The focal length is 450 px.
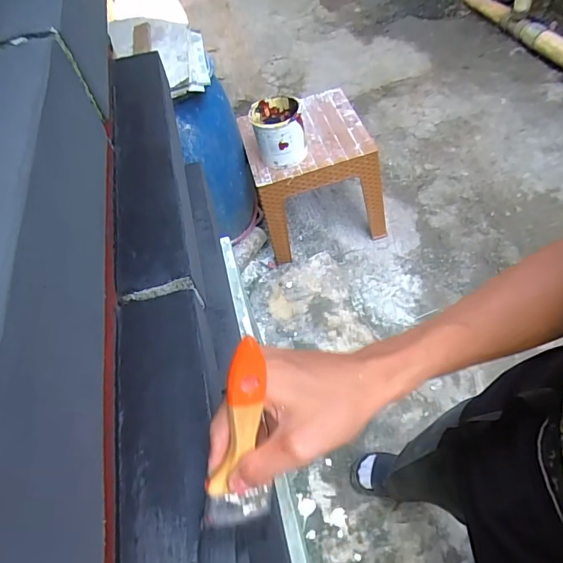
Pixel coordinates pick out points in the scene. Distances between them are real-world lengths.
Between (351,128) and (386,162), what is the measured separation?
1.983 ft

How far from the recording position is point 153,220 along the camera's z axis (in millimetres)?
586

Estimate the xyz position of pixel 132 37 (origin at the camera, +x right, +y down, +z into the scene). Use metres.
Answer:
(-0.494, -0.812, 1.480)

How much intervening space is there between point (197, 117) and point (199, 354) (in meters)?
1.13

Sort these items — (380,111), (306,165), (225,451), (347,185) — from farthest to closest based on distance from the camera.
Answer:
(380,111) → (347,185) → (306,165) → (225,451)

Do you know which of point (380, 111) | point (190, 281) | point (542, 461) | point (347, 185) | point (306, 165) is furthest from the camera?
point (380, 111)

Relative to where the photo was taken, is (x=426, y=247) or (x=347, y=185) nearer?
(x=426, y=247)

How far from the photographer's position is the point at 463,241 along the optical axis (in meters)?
1.87

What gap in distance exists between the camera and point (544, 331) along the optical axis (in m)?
0.36

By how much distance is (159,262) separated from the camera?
0.54 metres

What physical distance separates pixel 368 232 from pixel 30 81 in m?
1.82

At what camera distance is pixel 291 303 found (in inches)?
68.85

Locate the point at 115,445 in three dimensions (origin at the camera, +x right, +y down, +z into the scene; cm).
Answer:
(-14.8, 14.6, 41.3)

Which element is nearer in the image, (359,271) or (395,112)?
(359,271)

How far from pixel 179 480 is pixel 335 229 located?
1.71 metres

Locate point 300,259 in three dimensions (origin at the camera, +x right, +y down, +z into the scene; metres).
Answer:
(0.083, -0.093, 1.891)

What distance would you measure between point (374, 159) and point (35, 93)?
152.4 cm

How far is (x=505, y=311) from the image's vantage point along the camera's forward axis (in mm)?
349

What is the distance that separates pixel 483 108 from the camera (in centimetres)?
247.9

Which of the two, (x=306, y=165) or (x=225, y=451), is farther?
(x=306, y=165)

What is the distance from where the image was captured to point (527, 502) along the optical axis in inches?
16.31

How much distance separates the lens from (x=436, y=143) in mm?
2368

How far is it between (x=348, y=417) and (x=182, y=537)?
0.582ft
